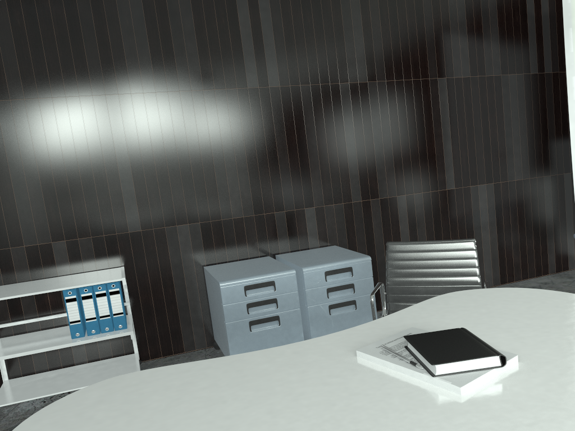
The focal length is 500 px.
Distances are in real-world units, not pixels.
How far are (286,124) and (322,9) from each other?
877mm

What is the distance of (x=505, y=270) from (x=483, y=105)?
141 centimetres

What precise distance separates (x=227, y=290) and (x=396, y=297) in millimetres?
954

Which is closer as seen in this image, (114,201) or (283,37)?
(114,201)

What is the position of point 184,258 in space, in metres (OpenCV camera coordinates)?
(-0.70, 0.29, 3.36)

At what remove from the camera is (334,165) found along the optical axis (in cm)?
367

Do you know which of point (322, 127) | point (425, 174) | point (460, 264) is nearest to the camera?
point (460, 264)

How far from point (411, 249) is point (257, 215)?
4.05 feet

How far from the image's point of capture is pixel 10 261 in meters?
3.02

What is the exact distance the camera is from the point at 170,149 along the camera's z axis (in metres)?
3.28

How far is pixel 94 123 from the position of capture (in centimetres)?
312

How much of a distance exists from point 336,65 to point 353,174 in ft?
2.64

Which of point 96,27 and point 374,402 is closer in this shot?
point 374,402

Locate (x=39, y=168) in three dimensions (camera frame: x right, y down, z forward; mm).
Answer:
(-1512, -289, 3030)

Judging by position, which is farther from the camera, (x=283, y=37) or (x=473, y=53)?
(x=473, y=53)

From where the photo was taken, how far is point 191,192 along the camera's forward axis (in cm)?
334

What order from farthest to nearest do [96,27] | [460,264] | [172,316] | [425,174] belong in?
[425,174] > [172,316] > [96,27] > [460,264]

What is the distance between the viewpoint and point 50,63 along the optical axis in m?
3.03

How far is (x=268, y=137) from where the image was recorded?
11.4ft

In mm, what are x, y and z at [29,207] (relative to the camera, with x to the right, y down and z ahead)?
(-1570, -46, 3029)

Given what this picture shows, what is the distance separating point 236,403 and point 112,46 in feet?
8.95

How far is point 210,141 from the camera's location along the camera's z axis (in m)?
3.36

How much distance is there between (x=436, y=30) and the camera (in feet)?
12.8
